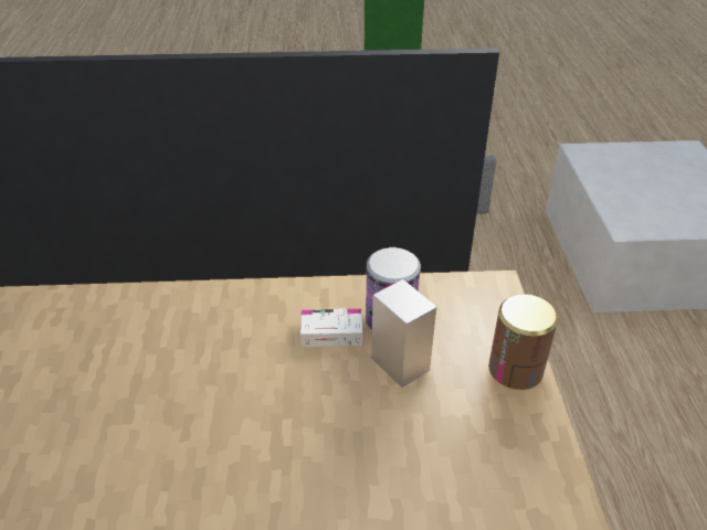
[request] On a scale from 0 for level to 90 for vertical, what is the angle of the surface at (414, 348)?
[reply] about 90°
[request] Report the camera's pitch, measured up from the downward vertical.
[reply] about 50°
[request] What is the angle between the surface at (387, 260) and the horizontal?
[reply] about 0°
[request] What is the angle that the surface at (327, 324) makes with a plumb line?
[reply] about 90°
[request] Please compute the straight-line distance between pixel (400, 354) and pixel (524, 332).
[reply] about 15.7 cm
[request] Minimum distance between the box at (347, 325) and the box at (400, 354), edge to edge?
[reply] about 2.7 cm
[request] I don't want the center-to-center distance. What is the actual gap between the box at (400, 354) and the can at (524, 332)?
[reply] about 8.0 cm
